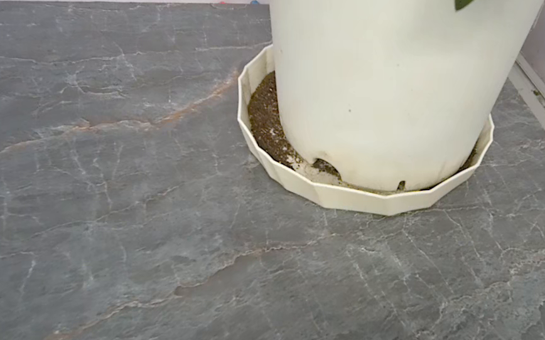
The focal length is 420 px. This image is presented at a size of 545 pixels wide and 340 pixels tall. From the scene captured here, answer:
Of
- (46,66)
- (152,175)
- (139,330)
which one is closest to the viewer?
(139,330)

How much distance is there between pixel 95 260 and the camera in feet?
0.738

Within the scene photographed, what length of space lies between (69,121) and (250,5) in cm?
19.0

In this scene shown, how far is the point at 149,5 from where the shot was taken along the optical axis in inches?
15.94

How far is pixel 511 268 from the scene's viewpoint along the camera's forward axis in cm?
20.4

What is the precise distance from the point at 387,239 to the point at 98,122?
0.640 ft

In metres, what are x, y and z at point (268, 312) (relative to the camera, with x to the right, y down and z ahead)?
(-0.001, 0.063, 0.199)

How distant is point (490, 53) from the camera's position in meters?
0.170

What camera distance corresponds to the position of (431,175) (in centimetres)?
22.1

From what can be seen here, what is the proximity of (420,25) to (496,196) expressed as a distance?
13.1cm

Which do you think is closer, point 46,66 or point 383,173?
point 383,173

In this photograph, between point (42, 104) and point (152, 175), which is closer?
point (152, 175)

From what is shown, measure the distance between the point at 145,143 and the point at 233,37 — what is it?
0.130 m

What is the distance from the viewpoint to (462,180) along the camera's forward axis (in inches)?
9.27

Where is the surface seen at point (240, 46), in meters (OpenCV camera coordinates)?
(-0.021, -0.092, 0.359)

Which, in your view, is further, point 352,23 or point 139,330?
point 139,330

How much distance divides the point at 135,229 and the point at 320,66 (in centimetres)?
12.4

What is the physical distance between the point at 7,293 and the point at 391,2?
20.5cm

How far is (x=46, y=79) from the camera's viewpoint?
330 millimetres

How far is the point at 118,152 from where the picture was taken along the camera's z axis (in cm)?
27.7

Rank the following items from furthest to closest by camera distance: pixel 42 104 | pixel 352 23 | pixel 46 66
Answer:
1. pixel 46 66
2. pixel 42 104
3. pixel 352 23

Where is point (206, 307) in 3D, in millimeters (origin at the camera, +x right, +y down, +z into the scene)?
(-29, 60, 203)

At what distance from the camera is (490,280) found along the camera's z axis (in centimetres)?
20.0
